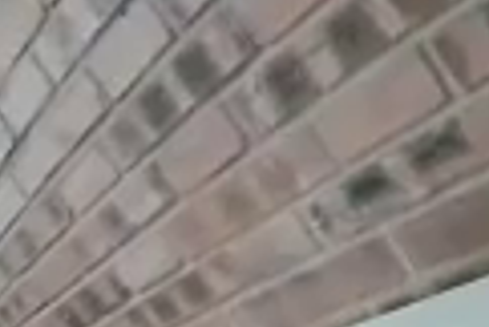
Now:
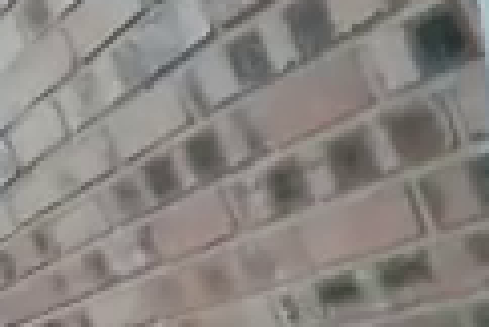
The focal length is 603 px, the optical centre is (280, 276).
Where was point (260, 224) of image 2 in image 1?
[271, 131]
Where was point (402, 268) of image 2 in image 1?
[432, 144]
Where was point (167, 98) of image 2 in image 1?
[145, 19]
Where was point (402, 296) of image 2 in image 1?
[438, 177]
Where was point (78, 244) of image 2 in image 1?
[91, 201]
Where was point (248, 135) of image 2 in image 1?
[237, 35]
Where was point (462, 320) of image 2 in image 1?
out of view
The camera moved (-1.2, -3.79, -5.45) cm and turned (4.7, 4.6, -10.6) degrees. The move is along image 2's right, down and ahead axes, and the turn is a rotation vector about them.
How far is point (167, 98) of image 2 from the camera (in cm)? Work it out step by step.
Match in image 1: (145, 19)
Lens distortion: too large to triangulate
Estimated depth ≈ 59.7 cm
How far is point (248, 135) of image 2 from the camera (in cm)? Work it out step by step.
Match in image 1: (237, 35)
Lens distortion: too large to triangulate
Estimated depth ≈ 56.6 cm
